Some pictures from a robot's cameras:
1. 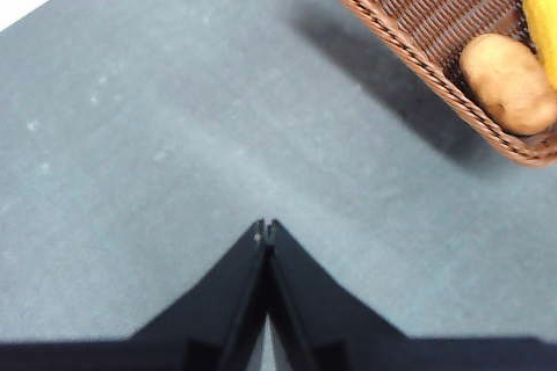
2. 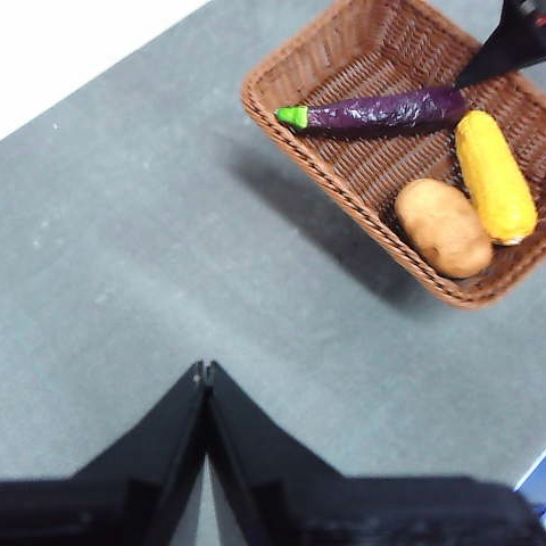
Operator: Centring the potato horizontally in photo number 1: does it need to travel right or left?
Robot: left
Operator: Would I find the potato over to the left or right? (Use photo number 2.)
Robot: right
